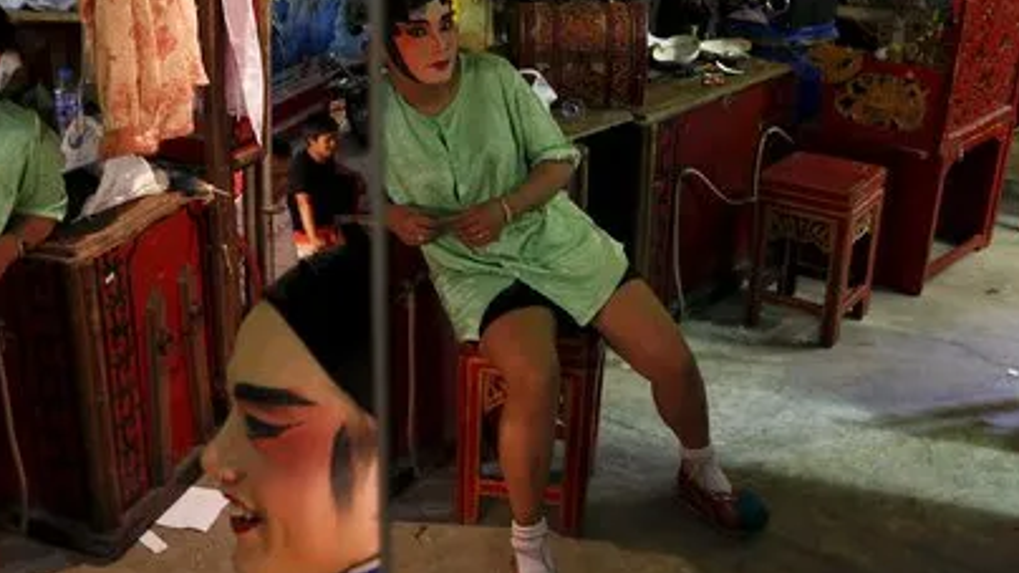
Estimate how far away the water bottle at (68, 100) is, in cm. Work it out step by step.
Edge pixels: (62, 67), (67, 130)
Physical span ≈ 12.4 cm
Span in pixels = √((67 - 62)² + (130 - 67)²) = 63 px
Focal length ≈ 1190 px
Distance from the camera = focal length × physical span / span in pixels = 1190 × 12.4 / 63 = 234.2 cm
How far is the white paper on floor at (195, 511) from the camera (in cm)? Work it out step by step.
Edge pixels: (155, 523), (227, 500)
Physical span ≈ 15.9 cm
Span in pixels = √((227 - 155)² + (523 - 500)²) = 76 px
Distance from the camera = focal length × physical span / span in pixels = 1190 × 15.9 / 76 = 249.0 cm
